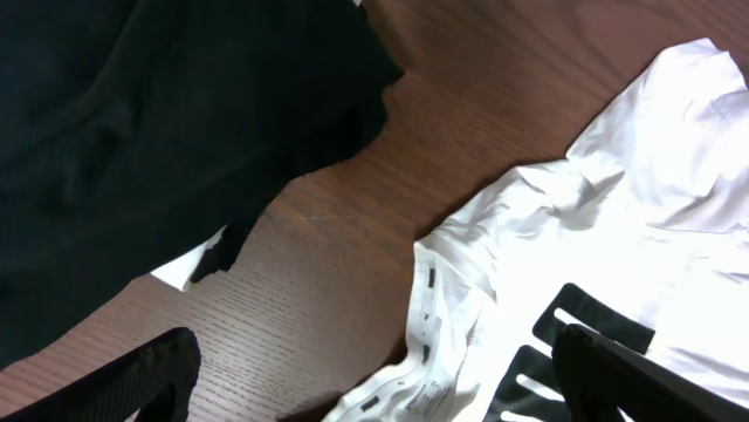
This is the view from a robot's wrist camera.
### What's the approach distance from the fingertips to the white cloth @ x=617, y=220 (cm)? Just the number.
19.2

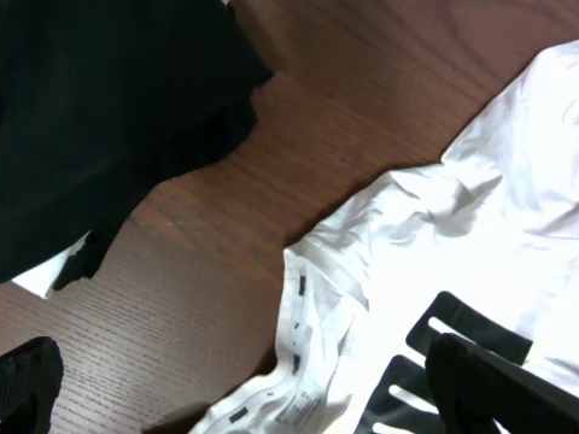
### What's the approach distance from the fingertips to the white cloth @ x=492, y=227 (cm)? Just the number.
19.1

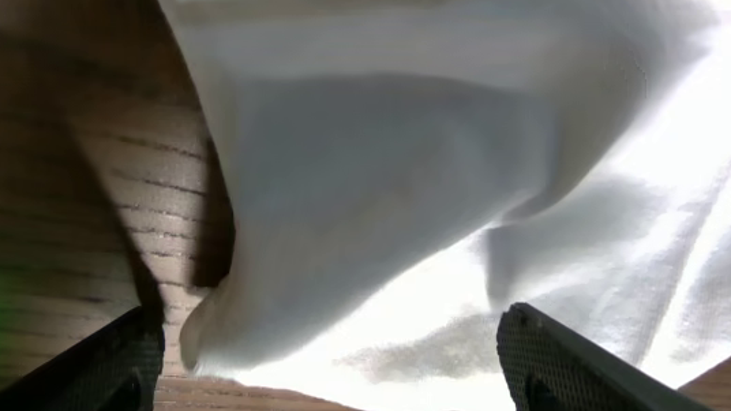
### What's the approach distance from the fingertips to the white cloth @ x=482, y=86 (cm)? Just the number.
0.6

